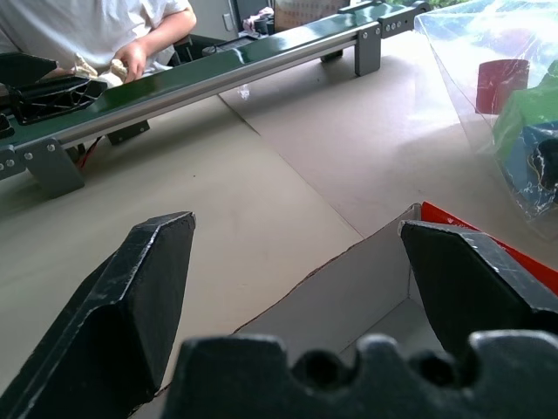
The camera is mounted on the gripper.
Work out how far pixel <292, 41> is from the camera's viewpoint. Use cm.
It's roughly 44.9cm from the lens.
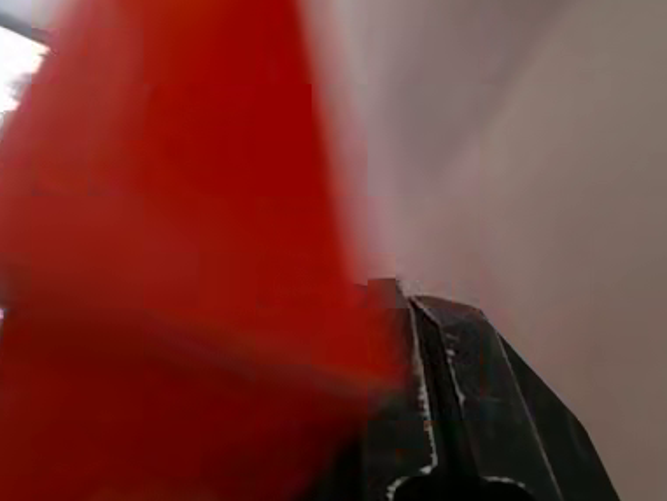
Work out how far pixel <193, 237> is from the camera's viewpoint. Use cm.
It's roughly 7.2cm from the lens.
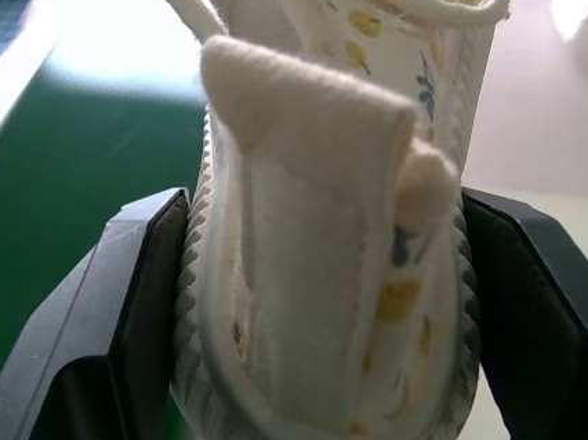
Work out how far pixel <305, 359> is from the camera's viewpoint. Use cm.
It's roughly 6.5cm from the lens.
